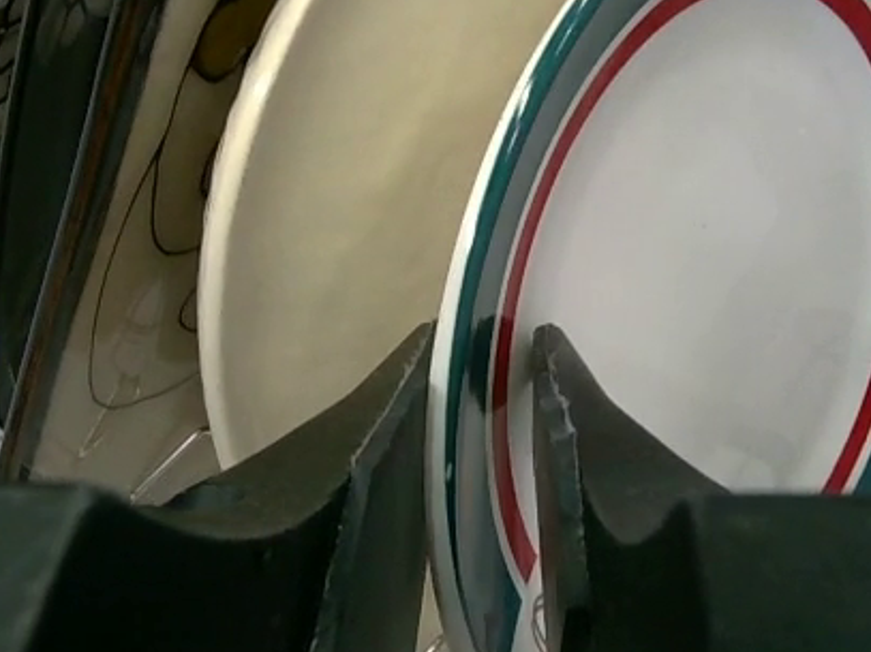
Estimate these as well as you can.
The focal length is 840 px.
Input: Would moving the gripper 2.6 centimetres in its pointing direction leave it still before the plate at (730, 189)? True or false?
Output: True.
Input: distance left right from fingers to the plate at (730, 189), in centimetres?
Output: 5.3 right
